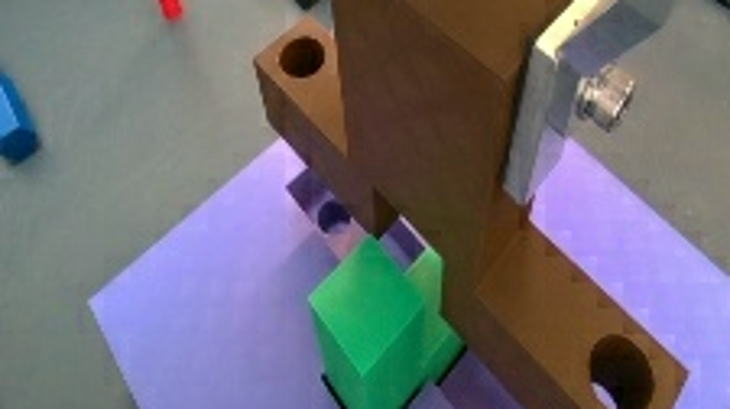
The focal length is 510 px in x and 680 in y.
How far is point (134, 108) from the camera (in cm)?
37.0
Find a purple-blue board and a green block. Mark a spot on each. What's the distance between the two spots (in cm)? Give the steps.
Purple-blue board: at (212, 335), depth ≈ 23.1 cm
Green block: at (368, 316), depth ≈ 17.9 cm
Gap across the image ≈ 7.7 cm
Depth gap = 23.1 − 17.9 = 5.2 cm
Straight-line distance = √(gap across the image² + depth gap²) = √(7.7² + 5.2²) = 9.3 cm
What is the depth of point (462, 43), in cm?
11.9
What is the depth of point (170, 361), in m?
0.225
